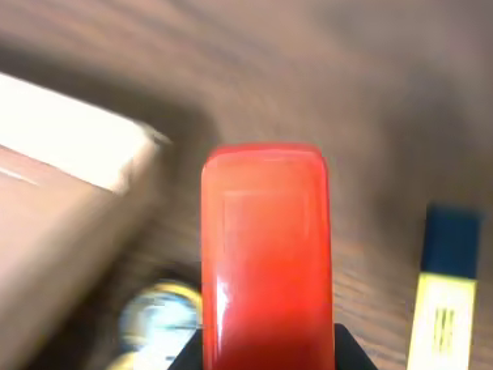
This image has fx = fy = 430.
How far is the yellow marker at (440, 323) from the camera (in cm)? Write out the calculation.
True size ≈ 2.5 cm
Edge pixels: (413, 321), (472, 326)
Apparent size = √((472 - 413)² + (326 - 321)²) = 59 px
Depth = focal length × true size / apparent size = 430 × 2.5 / 59 = 18.2 cm
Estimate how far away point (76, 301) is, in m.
0.22
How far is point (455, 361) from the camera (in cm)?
18.4
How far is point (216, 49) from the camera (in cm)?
23.6
